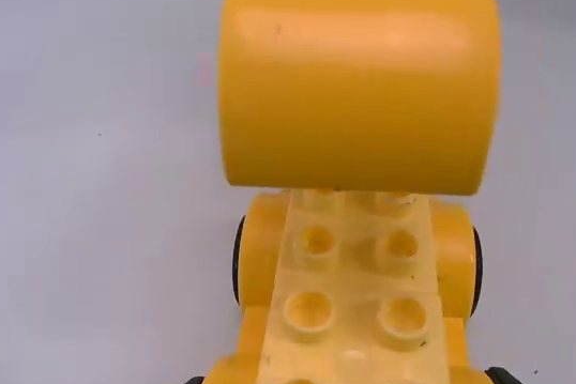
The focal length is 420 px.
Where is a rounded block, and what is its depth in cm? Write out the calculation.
Pixel: (360, 91)
Endpoints: (218, 89), (498, 89)
Size in pixels = 498 - 218 = 280 px
True size ≈ 3.6 cm
Distance = focal length * true size / size in pixels = 420 * 3.6 / 280 = 5.4 cm
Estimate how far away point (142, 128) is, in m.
0.181
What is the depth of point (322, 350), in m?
0.068
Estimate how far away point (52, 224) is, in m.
0.145
